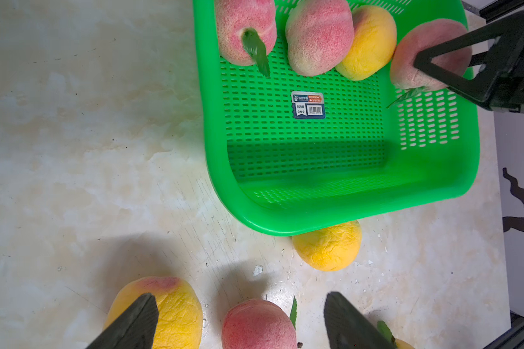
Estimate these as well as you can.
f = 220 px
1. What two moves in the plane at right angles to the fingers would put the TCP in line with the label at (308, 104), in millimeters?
Roughly 95 millimeters right and 47 millimeters up.
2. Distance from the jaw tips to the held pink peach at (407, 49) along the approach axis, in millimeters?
237 millimeters or so.
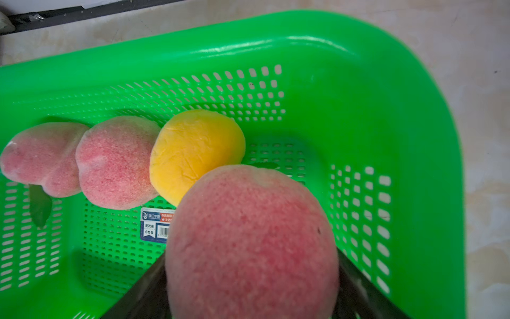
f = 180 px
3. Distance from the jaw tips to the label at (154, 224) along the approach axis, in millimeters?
86 millimeters or so.
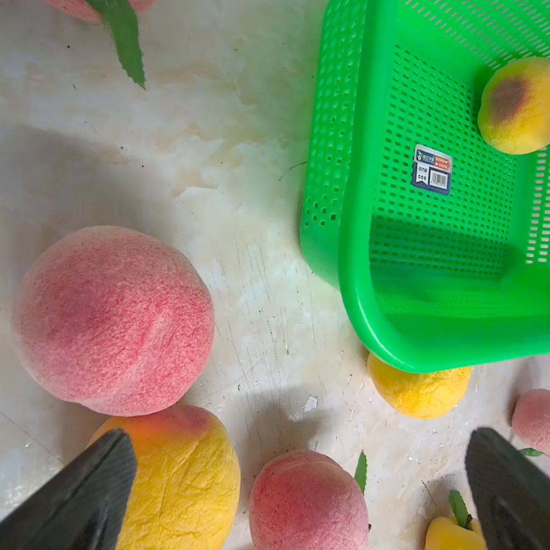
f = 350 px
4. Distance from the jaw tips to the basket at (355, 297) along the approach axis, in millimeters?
67 millimeters or so.
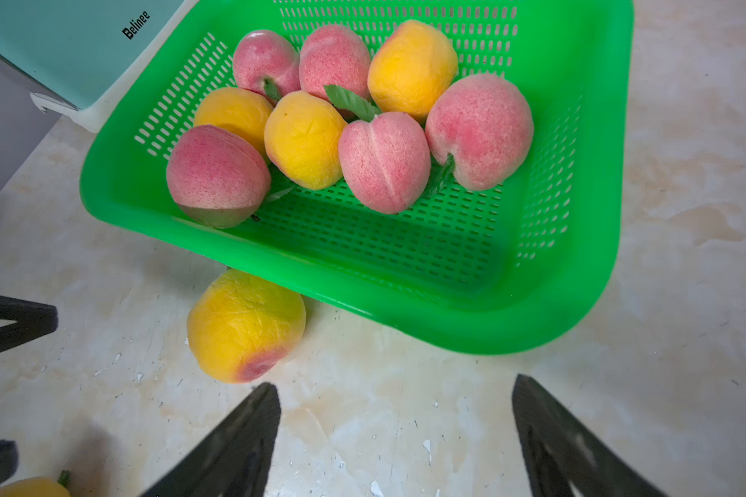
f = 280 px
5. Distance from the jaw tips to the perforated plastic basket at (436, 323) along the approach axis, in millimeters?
43 millimeters or so.
